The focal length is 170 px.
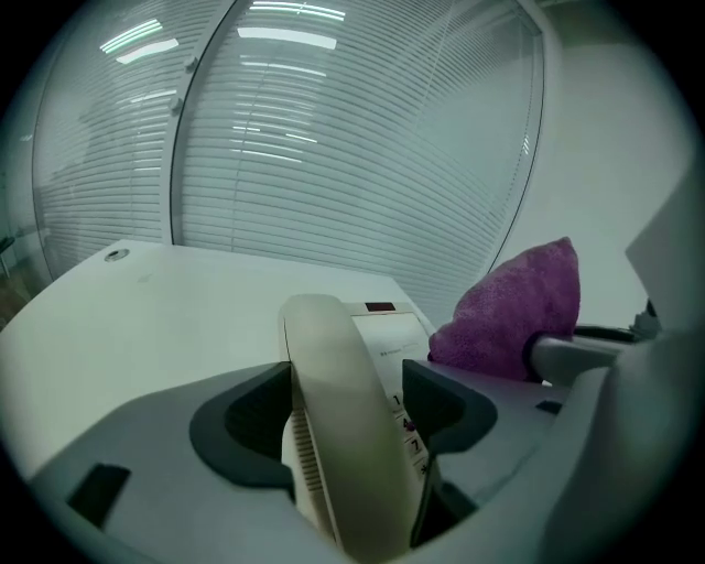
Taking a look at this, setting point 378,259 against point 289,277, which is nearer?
point 289,277

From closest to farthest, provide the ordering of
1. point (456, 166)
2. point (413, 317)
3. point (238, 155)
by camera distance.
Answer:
point (413, 317)
point (238, 155)
point (456, 166)

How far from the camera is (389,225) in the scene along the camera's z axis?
1.427ft

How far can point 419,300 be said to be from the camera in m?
0.610

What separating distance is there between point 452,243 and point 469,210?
128 millimetres

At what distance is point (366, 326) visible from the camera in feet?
0.537

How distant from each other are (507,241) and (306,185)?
2.541 ft

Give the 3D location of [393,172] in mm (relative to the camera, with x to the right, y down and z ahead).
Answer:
(99, -271, 364)

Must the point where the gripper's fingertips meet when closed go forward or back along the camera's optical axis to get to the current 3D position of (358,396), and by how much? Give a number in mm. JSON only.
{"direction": "back", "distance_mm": 38}

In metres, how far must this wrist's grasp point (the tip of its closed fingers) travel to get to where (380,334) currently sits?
0.056

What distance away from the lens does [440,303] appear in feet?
2.138

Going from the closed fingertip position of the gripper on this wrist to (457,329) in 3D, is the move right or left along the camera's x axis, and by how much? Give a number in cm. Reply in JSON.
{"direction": "right", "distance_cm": 6.3}

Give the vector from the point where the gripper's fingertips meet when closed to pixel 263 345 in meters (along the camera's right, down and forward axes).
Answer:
(-0.122, 0.028, 0.077)

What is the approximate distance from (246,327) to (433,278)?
0.578m

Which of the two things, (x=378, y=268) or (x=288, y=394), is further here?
(x=378, y=268)

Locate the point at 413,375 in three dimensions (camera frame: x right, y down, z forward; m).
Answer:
(0.030, 0.048, 0.075)

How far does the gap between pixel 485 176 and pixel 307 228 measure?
58.7cm

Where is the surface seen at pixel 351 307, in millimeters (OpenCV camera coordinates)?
(-2, 28, 175)

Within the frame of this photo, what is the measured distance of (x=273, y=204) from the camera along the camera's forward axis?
0.342 metres

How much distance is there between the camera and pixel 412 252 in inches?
19.56

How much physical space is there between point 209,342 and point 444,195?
60.8 centimetres

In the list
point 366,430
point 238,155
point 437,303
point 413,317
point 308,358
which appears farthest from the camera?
point 437,303

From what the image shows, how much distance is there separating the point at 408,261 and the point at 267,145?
19.11 inches

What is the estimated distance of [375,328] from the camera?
0.543ft

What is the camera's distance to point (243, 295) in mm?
249

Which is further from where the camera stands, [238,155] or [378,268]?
[378,268]

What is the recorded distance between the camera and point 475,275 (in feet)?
2.059
